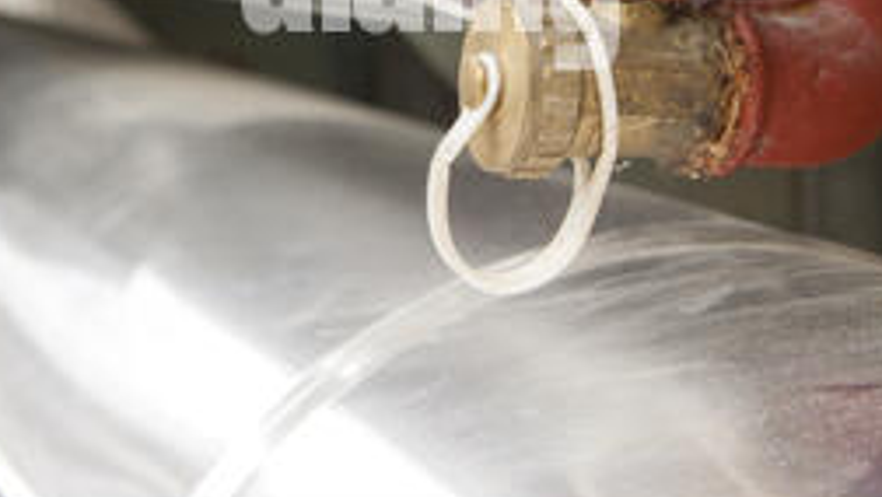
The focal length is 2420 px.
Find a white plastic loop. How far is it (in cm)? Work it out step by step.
Location: (582, 180)
Edges: (484, 292), (596, 22)
Size in pixels = √((596 − 484)² + (292 − 22)²) = 292 px
Physical size ≈ 4.7 cm
Depth = focal length × physical size / size in pixels = 2420 × 4.7 / 292 = 39.0 cm
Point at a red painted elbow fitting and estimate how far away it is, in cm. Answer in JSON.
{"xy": [838, 5], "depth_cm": 41.0}
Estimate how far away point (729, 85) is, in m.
0.404
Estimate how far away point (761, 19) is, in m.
0.408
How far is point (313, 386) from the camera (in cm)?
40.0
